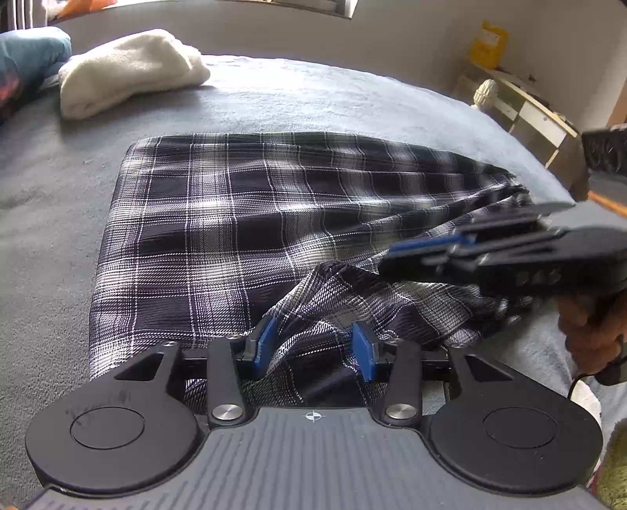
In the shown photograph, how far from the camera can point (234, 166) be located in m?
0.224

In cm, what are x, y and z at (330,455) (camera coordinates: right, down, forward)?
(0.3, 3.8, 4.8)

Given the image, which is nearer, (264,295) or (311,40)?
(264,295)

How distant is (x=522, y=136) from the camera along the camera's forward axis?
112.0cm

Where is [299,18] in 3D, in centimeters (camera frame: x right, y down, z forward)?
(-7.1, -103.7, 94.9)

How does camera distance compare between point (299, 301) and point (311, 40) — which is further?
point (311, 40)

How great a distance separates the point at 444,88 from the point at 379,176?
61.81 inches

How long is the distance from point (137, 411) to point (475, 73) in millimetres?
1815

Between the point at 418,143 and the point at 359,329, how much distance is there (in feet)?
1.202

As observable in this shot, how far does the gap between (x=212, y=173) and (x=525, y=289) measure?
22.0 cm

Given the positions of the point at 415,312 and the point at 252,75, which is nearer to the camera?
the point at 415,312

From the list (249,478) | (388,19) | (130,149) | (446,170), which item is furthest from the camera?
(388,19)

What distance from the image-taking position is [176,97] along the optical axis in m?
0.323

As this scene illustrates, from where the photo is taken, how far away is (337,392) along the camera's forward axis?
134 mm

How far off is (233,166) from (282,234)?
0.081 meters

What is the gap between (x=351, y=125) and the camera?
1.210 ft

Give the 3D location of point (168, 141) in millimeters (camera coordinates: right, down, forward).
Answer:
(-129, -103, 220)

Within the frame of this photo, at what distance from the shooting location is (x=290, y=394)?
128 mm

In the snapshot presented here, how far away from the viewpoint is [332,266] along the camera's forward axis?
17.7 cm

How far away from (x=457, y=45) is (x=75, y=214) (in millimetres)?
1790

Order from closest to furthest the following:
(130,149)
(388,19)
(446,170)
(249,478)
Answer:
(249,478) → (130,149) → (446,170) → (388,19)

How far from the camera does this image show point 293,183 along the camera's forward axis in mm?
228

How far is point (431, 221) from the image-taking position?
9.65 inches
